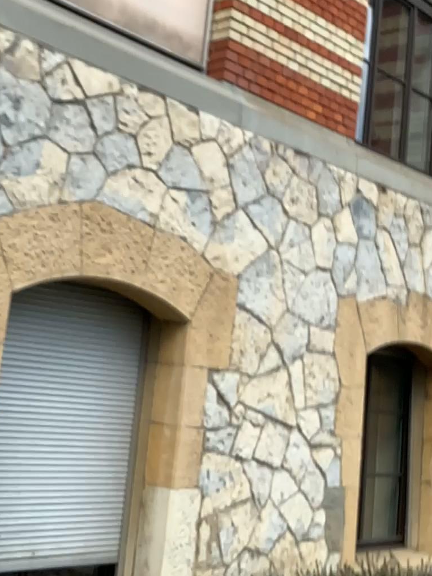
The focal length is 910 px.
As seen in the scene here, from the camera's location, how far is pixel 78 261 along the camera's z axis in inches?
189

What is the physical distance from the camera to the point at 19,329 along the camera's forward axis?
4873mm

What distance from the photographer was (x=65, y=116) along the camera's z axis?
4.77 meters

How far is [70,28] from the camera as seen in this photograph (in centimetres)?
481

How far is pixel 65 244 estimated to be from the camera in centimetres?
475
